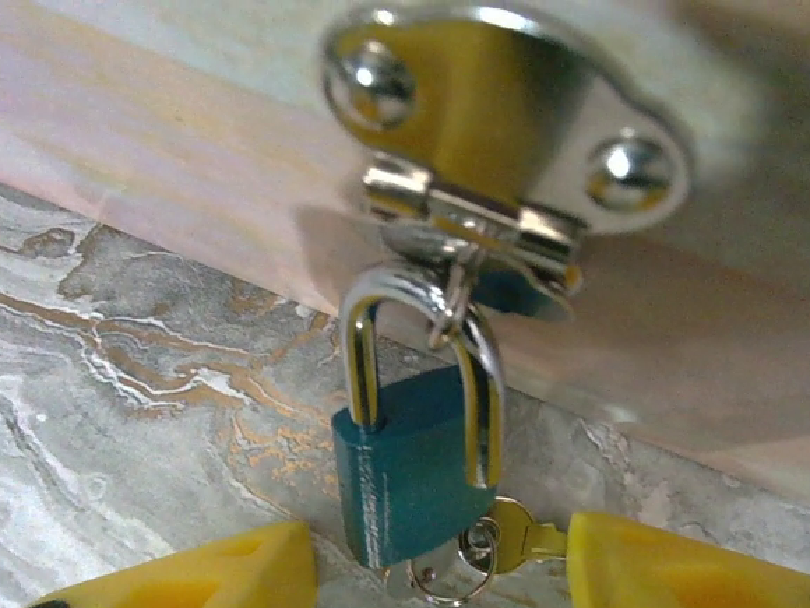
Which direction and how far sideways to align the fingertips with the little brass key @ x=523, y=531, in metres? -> 0.015 right
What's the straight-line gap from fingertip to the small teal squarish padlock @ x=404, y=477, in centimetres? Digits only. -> 2.2
